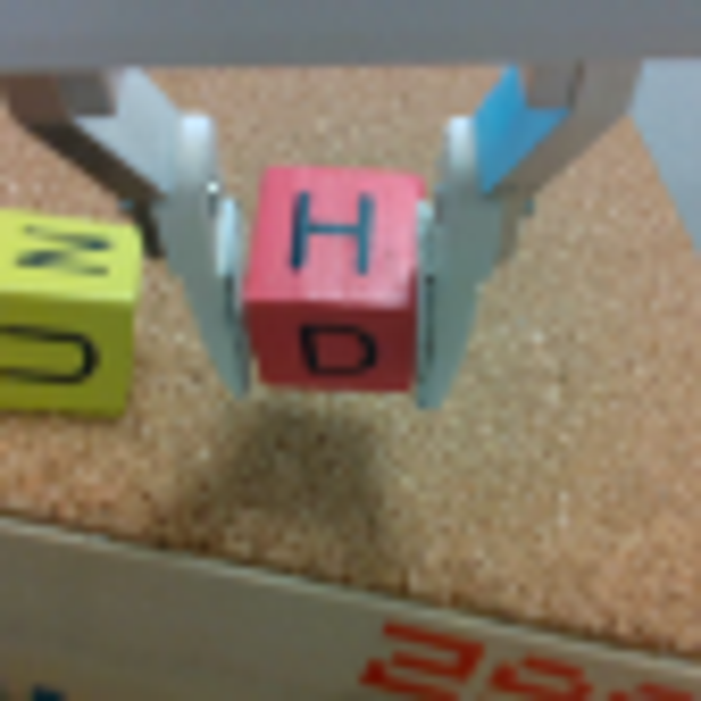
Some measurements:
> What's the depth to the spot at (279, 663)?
20.9 centimeters.
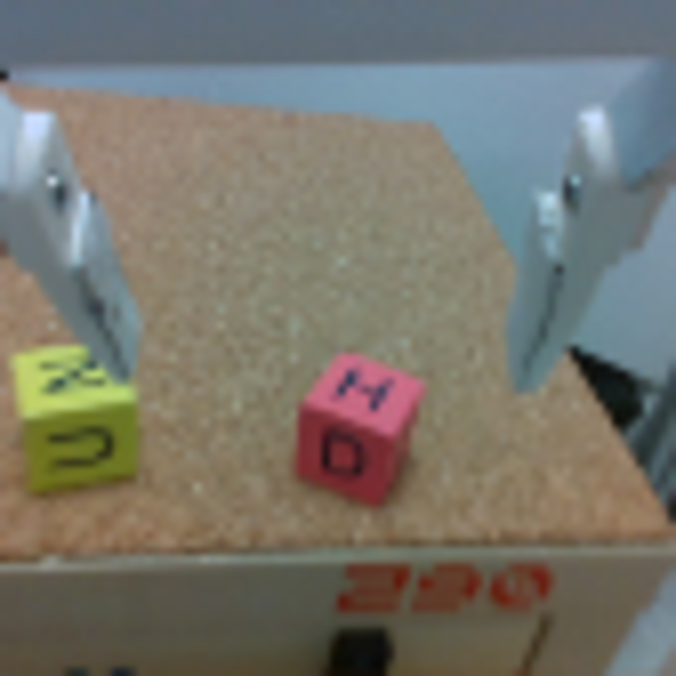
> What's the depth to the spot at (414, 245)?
46.2 centimeters.
